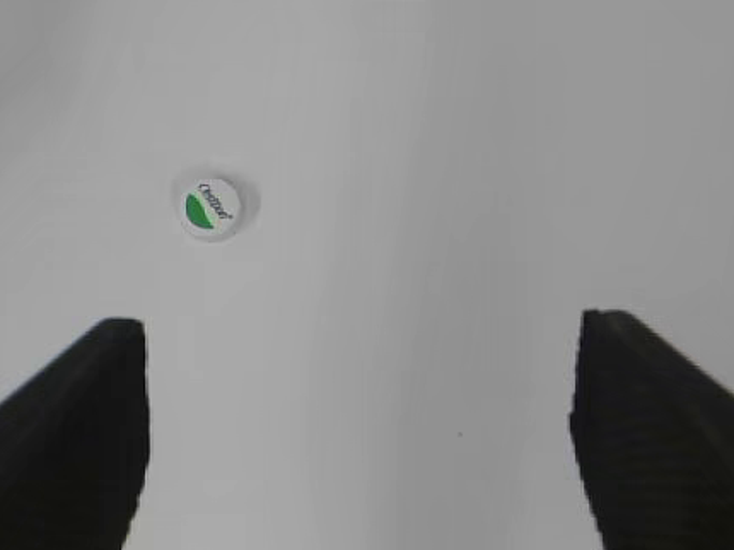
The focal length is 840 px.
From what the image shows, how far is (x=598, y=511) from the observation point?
4.58 inches

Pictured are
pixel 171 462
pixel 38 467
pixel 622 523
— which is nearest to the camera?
pixel 38 467

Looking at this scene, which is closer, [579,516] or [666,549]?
[666,549]

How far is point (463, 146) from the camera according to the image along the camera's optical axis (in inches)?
16.76

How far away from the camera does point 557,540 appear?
399 mm

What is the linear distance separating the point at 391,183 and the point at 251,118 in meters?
0.079

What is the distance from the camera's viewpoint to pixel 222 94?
42.3 centimetres

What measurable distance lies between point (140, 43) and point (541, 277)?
236mm

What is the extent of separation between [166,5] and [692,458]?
1.313 ft

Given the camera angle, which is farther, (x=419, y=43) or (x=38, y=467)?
(x=419, y=43)

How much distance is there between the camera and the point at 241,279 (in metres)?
0.410

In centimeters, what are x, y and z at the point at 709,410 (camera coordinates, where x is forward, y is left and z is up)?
(9.1, -3.7, -1.4)

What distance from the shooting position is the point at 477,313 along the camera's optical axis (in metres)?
0.414

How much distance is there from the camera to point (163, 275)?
0.408m

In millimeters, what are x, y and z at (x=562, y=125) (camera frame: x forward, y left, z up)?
(430, -102, 78)

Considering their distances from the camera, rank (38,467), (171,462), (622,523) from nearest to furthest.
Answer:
(38,467) < (622,523) < (171,462)

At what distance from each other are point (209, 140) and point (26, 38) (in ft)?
0.352

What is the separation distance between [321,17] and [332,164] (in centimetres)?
8.0

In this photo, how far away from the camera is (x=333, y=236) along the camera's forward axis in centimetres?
41.5

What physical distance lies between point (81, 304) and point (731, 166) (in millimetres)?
333

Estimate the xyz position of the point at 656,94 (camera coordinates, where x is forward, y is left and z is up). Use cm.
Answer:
(43.5, -15.2, 9.5)

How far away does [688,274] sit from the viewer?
16.60 inches
